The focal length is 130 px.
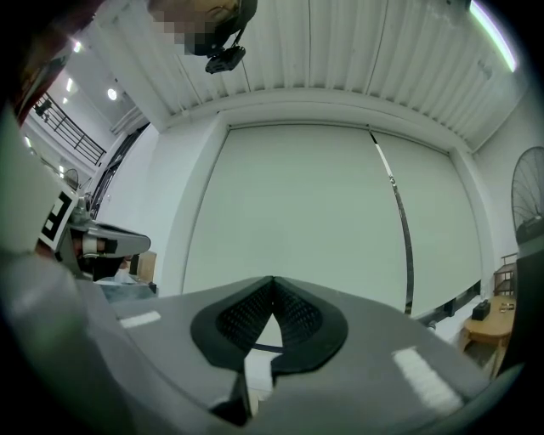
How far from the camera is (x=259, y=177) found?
3.501ft

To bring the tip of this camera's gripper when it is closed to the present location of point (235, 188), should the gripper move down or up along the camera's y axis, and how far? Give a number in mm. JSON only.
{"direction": "up", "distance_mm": 275}

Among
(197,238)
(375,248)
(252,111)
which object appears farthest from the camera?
(252,111)

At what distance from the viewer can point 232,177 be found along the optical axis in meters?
1.102

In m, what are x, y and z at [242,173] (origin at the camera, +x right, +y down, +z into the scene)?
(-0.282, -0.364, 1.105)

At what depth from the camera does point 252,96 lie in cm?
117.6

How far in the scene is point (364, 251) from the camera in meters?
0.757

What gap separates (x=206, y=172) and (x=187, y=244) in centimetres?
67.3

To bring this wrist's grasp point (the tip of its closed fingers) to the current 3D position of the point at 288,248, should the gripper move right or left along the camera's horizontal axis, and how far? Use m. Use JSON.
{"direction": "right", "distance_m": 0.104}

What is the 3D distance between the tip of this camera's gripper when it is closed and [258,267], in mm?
770

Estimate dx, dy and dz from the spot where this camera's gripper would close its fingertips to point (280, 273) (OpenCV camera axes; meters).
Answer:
(0.051, 0.332, 0.671)

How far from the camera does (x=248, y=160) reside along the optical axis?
115.8cm

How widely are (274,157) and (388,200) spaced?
3.515 feet

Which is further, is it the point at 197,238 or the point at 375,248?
the point at 197,238

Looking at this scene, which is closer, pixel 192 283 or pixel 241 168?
pixel 192 283

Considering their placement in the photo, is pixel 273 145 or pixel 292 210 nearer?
pixel 292 210

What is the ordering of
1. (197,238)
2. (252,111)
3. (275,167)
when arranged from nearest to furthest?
(197,238) < (275,167) < (252,111)

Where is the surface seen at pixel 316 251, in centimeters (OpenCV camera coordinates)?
(28.0, 24.9, 80.1)

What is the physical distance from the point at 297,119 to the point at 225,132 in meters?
0.888

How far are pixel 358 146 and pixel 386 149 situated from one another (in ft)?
1.250

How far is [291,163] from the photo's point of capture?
42.72 inches

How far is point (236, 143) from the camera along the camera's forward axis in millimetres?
1280

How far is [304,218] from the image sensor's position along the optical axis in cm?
89.3

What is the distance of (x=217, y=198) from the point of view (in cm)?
104.4

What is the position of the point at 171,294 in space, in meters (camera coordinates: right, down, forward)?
(-0.753, 0.590, 0.697)

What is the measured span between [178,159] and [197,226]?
72.7 centimetres

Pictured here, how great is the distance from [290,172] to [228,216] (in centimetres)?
62.7
